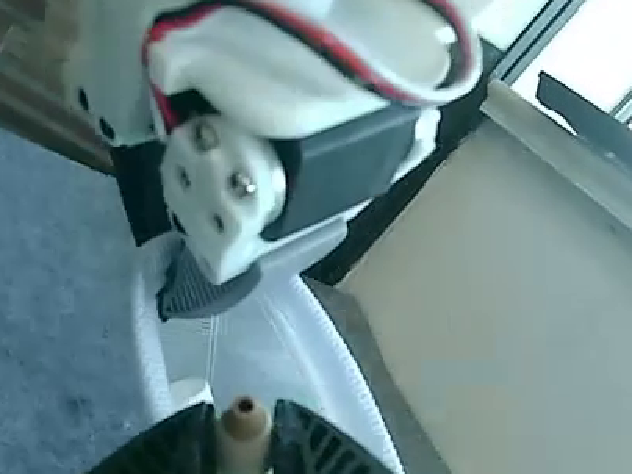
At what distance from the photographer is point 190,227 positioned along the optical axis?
0.130 m

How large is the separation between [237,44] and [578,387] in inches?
19.52

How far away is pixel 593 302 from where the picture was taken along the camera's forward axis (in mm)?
557

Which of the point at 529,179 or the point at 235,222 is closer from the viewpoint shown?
the point at 235,222

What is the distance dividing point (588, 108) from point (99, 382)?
0.433m

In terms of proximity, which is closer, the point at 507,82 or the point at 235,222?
the point at 235,222

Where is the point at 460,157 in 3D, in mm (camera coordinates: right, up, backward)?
(143, 79, -714)

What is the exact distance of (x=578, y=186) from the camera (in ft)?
1.932

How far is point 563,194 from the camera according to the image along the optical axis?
0.612 metres

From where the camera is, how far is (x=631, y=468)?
1.610ft

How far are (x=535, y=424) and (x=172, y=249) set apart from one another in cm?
46.2

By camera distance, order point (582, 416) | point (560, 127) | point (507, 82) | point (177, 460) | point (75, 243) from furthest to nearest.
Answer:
point (507, 82), point (560, 127), point (582, 416), point (75, 243), point (177, 460)

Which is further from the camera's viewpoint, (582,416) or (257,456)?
(582,416)

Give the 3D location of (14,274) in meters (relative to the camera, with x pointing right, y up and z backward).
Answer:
(-0.172, -0.021, -0.396)

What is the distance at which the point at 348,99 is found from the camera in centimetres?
11.8

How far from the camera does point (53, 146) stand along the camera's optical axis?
0.610 m

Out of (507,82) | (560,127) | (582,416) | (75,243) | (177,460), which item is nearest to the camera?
(177,460)

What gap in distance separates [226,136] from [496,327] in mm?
529

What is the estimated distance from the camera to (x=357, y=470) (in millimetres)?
106

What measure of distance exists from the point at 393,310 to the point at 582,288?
0.634ft

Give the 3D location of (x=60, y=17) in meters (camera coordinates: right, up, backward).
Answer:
(-0.207, 0.177, -0.578)

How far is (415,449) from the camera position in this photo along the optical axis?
57.1cm
